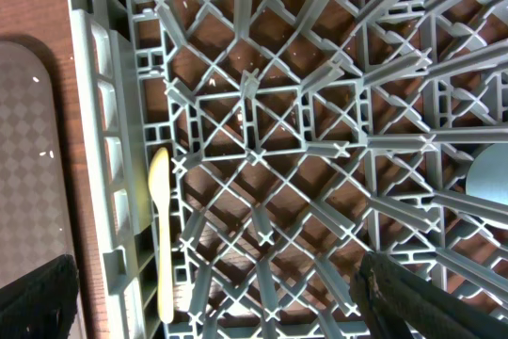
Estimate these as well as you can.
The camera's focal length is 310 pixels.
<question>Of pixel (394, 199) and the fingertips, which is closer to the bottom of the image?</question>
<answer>The fingertips.</answer>
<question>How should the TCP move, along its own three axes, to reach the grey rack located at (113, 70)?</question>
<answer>7.6 centimeters to the left, 4.3 centimeters up, 16.8 centimeters forward.</answer>
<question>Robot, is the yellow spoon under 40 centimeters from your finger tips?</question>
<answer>Yes.</answer>
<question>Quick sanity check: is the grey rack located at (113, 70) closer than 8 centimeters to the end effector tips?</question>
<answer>No.</answer>
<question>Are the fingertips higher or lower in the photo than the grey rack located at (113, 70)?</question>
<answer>Lower.</answer>
